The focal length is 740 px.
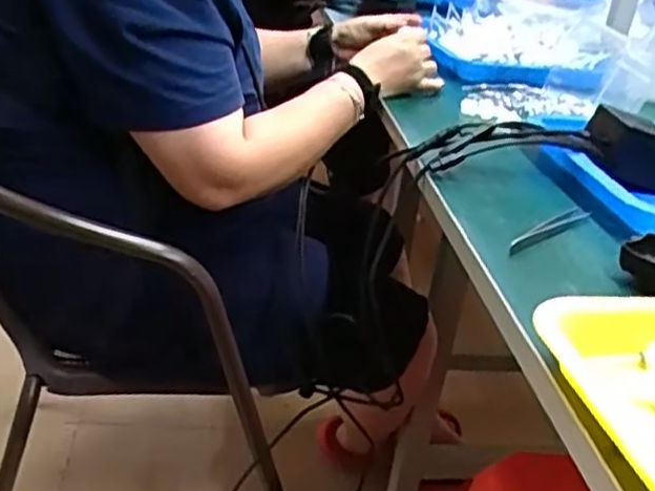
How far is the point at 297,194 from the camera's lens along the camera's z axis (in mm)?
898

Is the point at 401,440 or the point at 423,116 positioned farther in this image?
the point at 401,440

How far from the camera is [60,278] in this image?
0.849 metres

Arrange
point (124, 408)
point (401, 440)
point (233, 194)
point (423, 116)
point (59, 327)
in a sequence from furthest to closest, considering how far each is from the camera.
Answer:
1. point (124, 408)
2. point (401, 440)
3. point (423, 116)
4. point (59, 327)
5. point (233, 194)

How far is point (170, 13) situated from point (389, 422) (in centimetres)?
73.3

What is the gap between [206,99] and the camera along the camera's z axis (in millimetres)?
755

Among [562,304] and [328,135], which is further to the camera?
[328,135]

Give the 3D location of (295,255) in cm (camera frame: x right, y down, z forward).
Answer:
(-4.0, 1.2, 91.8)

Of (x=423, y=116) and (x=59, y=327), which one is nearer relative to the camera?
(x=59, y=327)

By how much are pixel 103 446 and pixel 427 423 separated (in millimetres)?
636

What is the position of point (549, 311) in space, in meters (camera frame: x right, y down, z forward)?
(0.124, 0.037, 0.417)

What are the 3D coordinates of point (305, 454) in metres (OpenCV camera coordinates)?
(-0.037, 0.356, 1.251)

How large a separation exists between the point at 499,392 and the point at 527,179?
878 millimetres

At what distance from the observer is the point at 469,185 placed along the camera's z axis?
0.696 meters

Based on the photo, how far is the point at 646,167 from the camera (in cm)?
69.1

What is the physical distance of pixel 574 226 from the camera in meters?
0.613

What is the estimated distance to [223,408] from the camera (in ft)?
4.773

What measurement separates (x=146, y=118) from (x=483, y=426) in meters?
1.023

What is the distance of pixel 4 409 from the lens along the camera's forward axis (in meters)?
1.470

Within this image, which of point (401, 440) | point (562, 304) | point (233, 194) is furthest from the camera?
point (401, 440)

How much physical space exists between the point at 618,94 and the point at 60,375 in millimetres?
784

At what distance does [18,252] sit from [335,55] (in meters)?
0.493

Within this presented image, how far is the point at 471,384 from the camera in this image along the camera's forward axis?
4.967ft
